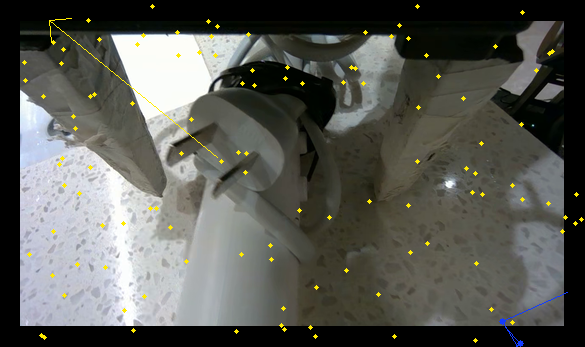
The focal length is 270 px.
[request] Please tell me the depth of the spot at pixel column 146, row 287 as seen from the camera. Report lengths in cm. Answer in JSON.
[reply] {"result_cm": 12.8}
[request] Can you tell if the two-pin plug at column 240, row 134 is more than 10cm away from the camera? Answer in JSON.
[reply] {"result": false}
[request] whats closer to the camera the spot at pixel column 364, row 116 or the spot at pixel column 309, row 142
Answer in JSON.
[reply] {"result": "spot at pixel column 309, row 142"}
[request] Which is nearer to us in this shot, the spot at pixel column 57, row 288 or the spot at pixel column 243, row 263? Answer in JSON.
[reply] {"result": "spot at pixel column 243, row 263"}
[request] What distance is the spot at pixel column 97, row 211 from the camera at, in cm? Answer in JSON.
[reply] {"result_cm": 15.1}
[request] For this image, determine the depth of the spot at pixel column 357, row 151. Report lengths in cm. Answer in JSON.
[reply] {"result_cm": 15.0}
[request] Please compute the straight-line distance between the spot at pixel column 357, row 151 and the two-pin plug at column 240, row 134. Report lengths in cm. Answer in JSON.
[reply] {"result_cm": 8.8}
